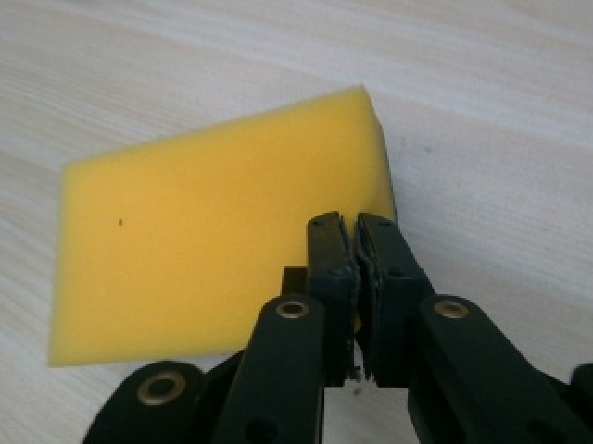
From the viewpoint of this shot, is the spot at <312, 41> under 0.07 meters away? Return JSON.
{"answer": false}

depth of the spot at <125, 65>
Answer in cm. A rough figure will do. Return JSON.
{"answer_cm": 20}

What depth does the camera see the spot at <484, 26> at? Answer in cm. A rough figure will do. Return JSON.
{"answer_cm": 16}

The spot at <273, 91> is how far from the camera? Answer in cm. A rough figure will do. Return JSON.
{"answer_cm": 17}

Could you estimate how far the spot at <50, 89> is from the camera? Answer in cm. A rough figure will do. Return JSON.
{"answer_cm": 20}

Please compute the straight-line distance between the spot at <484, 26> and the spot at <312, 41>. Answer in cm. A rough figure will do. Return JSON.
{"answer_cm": 7}

